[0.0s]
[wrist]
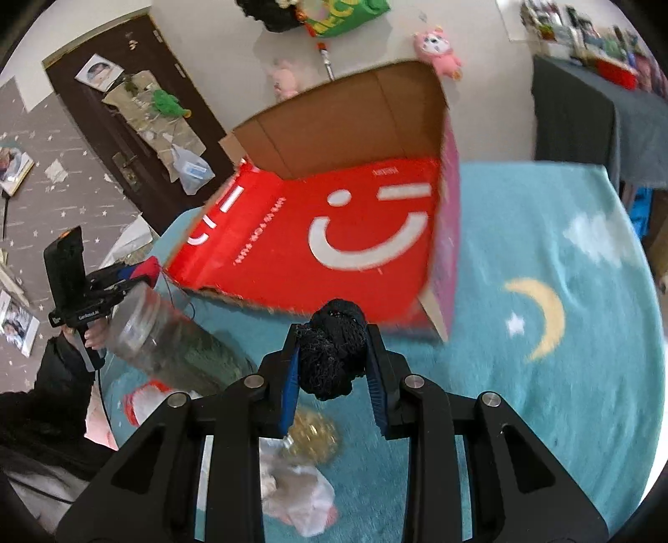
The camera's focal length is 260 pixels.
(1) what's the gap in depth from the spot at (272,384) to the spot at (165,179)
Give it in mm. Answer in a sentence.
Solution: The spot at (165,179) sits 1138 mm further back.
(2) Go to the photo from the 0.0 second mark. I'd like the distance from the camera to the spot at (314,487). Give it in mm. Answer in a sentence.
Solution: I'd say 120 mm.
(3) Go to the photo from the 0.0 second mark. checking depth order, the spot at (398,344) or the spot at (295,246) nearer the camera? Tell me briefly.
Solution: Closer: the spot at (398,344)
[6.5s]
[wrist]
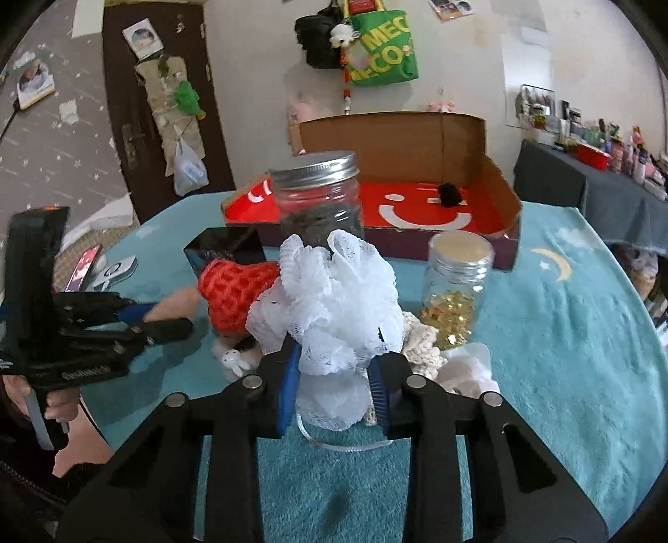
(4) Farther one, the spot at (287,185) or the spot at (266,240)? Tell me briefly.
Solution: Probably the spot at (266,240).
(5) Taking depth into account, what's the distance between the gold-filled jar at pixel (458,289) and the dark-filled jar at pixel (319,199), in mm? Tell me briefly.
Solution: Looks like 96 mm.
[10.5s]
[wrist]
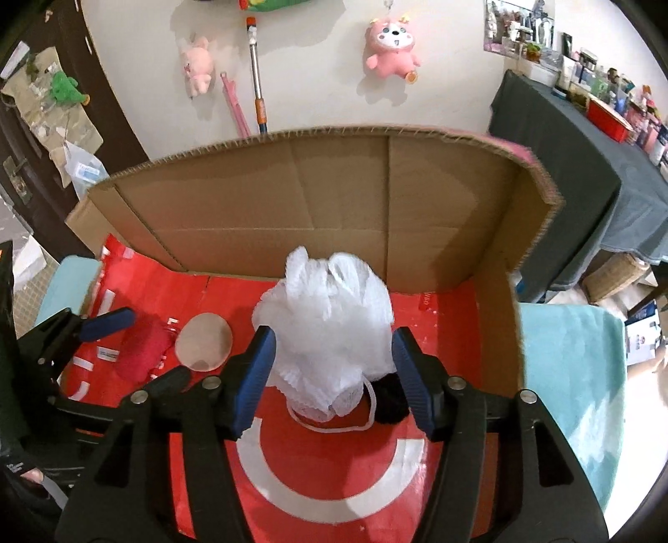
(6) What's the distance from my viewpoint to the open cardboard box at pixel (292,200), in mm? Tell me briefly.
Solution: Roughly 146 mm from the viewpoint.
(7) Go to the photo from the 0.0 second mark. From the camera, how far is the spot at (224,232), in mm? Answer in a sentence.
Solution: The depth is 383 mm.
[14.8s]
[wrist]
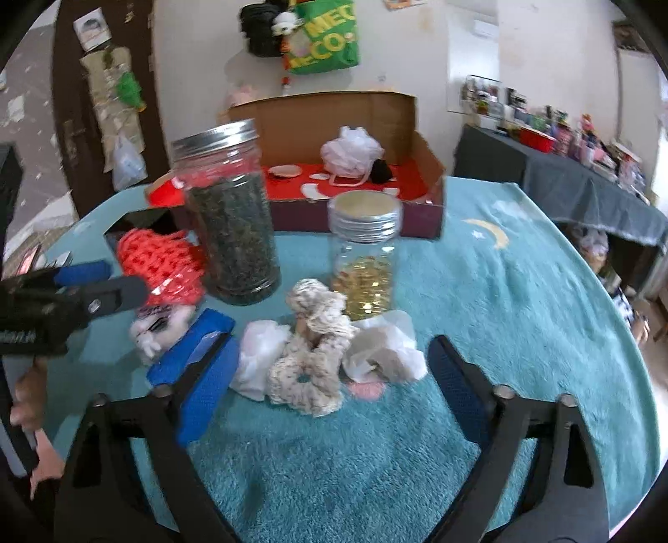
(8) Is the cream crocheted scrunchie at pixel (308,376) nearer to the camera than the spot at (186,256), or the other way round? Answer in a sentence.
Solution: The cream crocheted scrunchie at pixel (308,376) sits closer.
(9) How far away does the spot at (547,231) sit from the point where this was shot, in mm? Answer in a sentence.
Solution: It's about 255 mm away.
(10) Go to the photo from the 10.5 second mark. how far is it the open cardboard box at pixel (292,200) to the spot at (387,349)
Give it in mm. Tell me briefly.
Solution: Around 99 mm, point to point.
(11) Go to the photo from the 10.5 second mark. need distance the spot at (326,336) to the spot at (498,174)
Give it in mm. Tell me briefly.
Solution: Best guess: 118 mm.
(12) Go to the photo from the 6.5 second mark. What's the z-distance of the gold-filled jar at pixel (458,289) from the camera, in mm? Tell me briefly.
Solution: About 137 mm from the camera.
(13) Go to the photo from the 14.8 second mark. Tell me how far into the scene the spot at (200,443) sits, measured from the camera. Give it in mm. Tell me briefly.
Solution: Estimated at 102 mm.
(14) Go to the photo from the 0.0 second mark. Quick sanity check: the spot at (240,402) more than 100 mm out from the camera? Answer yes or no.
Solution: no
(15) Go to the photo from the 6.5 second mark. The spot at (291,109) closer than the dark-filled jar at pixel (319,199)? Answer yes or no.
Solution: no
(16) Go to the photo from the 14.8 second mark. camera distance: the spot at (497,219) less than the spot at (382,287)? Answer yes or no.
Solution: no
